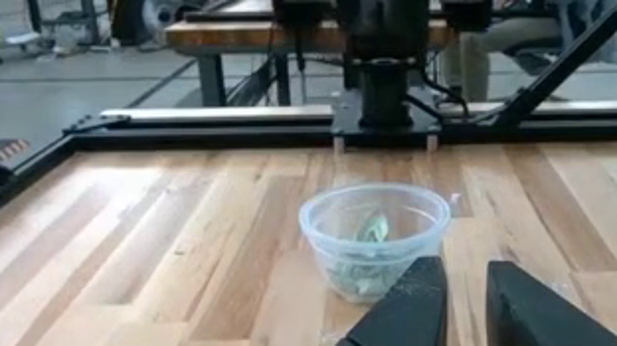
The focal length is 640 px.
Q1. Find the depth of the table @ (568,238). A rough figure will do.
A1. ~51 cm

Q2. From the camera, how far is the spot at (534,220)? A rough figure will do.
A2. ~54 cm

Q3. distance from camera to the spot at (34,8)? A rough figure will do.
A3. ~475 cm

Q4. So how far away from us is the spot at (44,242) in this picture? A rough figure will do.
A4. ~58 cm

